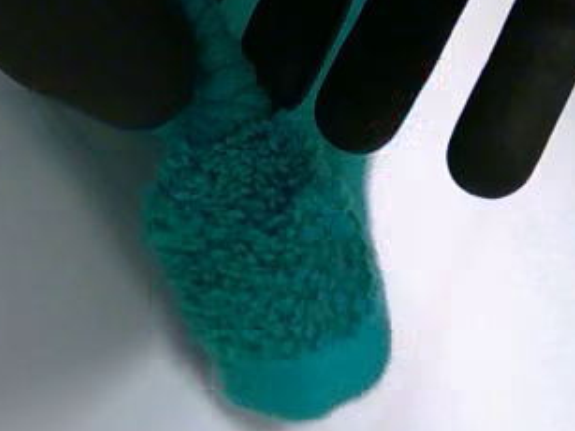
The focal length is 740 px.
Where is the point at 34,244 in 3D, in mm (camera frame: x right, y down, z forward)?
(-51, 6, 148)

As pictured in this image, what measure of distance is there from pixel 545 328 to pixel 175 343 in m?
0.168

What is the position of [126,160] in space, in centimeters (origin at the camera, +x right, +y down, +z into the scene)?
(-3.8, -1.3, 17.3)

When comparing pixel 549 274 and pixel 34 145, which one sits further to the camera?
pixel 549 274

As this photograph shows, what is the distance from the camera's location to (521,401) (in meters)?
0.247

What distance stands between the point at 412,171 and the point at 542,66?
0.138 metres

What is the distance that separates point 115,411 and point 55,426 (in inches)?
0.52

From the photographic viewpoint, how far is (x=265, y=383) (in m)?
0.156

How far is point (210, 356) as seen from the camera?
0.528 ft

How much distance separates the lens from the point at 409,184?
0.835 feet

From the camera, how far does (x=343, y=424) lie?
0.614 ft

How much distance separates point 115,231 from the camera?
16.3cm

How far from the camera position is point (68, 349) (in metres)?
0.144

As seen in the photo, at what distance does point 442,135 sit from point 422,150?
0.021 m

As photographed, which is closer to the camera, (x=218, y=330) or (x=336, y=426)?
(x=218, y=330)

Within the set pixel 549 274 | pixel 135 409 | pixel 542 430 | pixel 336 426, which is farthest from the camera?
pixel 549 274

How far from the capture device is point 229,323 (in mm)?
152

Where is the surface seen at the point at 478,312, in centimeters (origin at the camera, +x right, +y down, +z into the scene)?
(6.4, 3.2, 25.1)

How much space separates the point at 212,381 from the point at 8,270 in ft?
0.166

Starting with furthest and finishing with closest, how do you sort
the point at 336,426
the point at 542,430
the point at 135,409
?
the point at 542,430 → the point at 336,426 → the point at 135,409

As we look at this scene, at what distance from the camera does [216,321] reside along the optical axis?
6.00 inches
